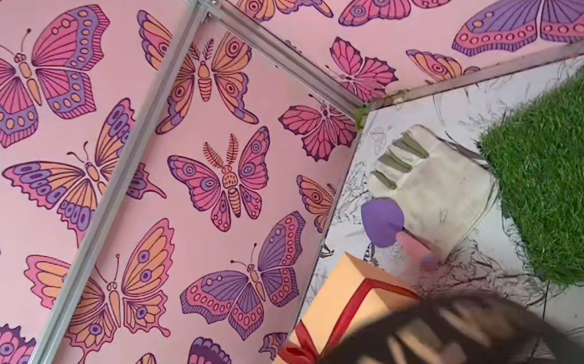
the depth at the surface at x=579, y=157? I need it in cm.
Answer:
49.1cm
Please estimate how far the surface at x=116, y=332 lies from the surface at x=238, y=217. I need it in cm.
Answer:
29.8cm
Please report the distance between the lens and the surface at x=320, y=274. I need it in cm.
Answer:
84.9cm
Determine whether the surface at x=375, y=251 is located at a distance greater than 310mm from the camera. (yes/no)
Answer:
yes
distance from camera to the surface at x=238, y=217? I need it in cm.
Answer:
88.4cm
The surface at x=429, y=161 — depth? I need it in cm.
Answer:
72.1cm
